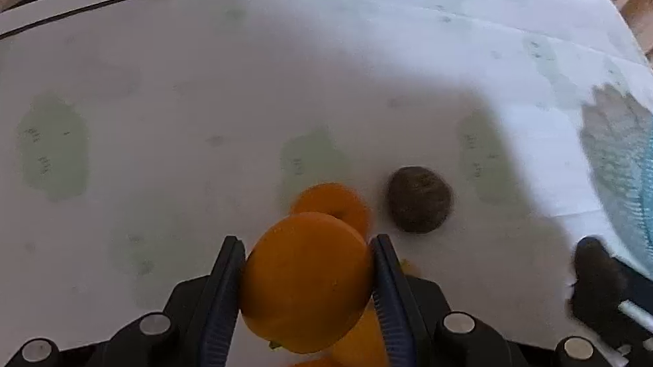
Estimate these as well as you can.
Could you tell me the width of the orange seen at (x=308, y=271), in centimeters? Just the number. 3.4
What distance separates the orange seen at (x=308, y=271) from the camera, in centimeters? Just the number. 10.0
